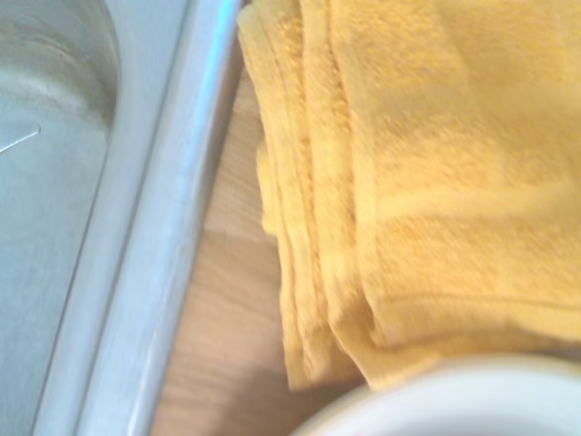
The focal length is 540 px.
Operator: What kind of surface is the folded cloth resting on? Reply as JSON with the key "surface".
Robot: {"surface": "wood-look countertop"}
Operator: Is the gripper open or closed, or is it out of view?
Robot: No gripper is visible.
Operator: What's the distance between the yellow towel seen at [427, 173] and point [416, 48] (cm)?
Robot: Roughly 4.6 centimeters in a straight line.
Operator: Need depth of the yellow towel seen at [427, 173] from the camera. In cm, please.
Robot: Its depth is about 19.6 centimeters.
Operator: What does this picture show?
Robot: A folded yellow towel lies on a wood-look counter between a metal sink and the rim of a white dish.
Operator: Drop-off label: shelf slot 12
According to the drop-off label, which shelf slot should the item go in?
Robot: The item should go in shelf slot 12.
